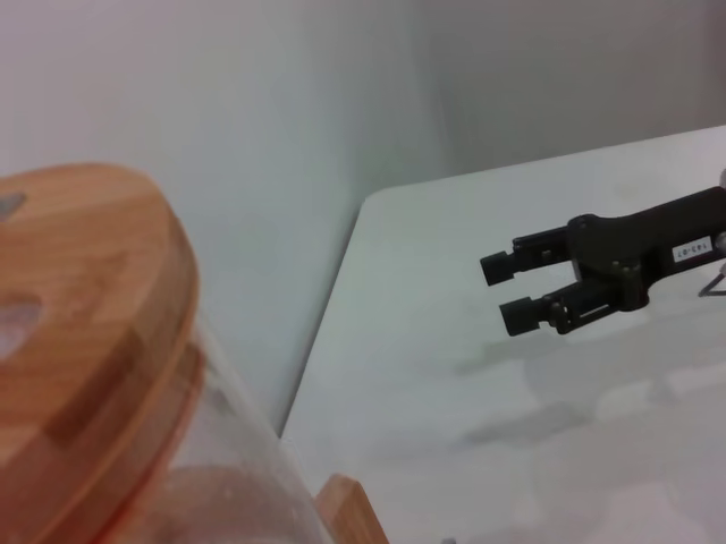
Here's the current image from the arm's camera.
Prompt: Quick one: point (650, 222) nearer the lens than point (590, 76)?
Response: Yes

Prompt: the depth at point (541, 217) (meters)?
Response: 0.573 m

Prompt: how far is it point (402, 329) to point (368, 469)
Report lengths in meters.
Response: 0.124 m

